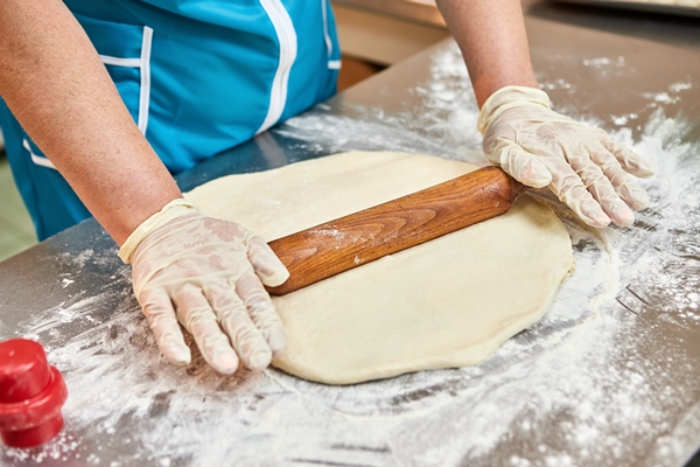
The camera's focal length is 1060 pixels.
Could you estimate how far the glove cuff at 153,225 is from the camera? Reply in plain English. 1.034 m.
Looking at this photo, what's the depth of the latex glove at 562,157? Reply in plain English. I'd estimate 1.148 m.
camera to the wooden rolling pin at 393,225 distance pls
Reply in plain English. The camera is 1.078 m from the wooden rolling pin at 393,225.
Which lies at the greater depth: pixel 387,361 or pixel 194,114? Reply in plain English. Farther: pixel 194,114
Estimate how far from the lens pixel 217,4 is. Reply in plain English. I'd estimate 1.214 m.
